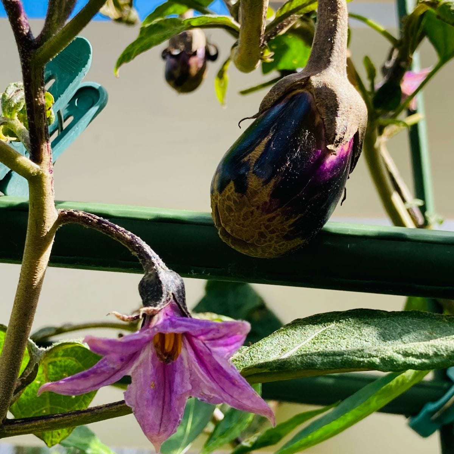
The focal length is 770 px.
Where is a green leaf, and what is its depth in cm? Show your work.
Location: (168, 31)
Opposite edges: (118, 56), (230, 17)
Size in pixels = √((230 - 118)² + (56 - 17)²) = 119 px
Actual size ≈ 3.4 cm
Distance from the camera = focal length · actual size / size in pixels = 770 · 3.4 / 119 = 22.0 cm
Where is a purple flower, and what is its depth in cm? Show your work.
Location: (169, 370)
Opposite edges: (40, 388), (234, 368)
Size in pixels = √((234 - 40)² + (388 - 368)²) = 195 px
Actual size ≈ 3.7 cm
Distance from the camera = focal length · actual size / size in pixels = 770 · 3.7 / 195 = 14.6 cm
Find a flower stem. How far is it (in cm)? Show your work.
Location: (115, 234)
Opposite edges: (60, 209), (165, 265)
Size in pixels = √((165 - 60)² + (265 - 209)²) = 119 px
Actual size ≈ 2.2 cm
Distance from the camera = focal length · actual size / size in pixels = 770 · 2.2 / 119 = 14.2 cm
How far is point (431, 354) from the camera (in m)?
0.138
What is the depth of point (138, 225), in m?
0.173
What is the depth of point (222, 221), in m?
0.164
